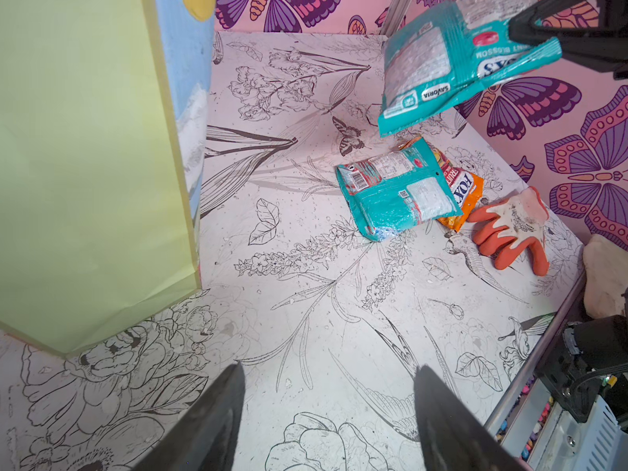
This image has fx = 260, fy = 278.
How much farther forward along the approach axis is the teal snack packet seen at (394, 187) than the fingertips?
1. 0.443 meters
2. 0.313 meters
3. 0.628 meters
2. 0.313 meters
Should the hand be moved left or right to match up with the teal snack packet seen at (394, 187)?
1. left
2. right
2. right
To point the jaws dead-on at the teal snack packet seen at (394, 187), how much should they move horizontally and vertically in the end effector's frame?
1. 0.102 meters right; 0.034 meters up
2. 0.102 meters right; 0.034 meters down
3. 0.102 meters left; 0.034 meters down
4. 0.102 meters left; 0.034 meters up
2. 0.102 meters right; 0.034 meters down
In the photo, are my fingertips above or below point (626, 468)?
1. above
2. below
1. above
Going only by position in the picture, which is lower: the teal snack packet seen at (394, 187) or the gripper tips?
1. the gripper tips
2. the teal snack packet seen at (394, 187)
1. the gripper tips
